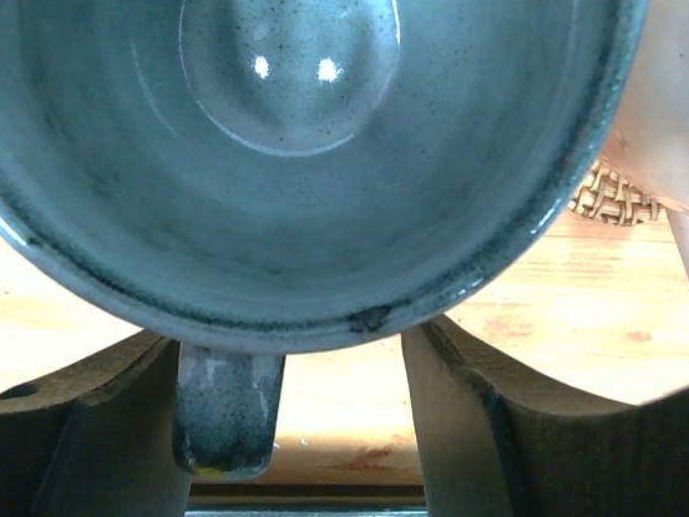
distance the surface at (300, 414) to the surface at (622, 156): 5 inches.
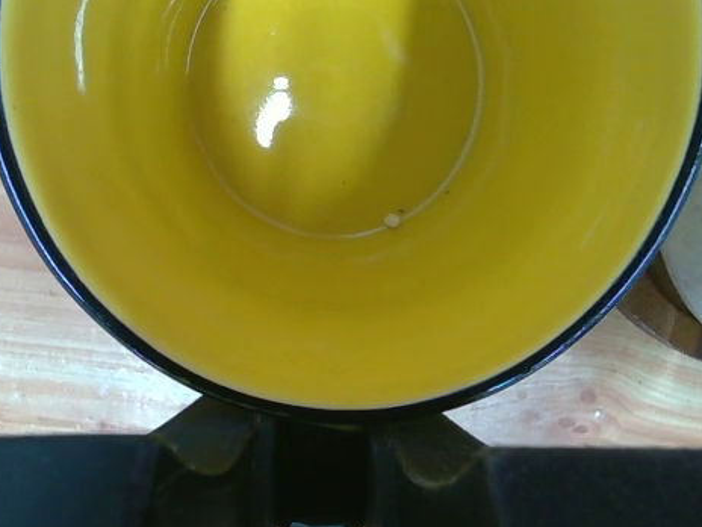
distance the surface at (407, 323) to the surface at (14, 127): 3 inches.
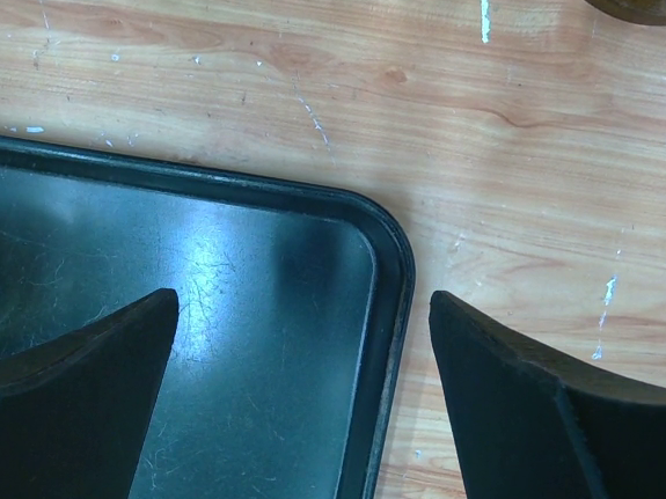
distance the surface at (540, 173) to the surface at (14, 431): 8 inches.
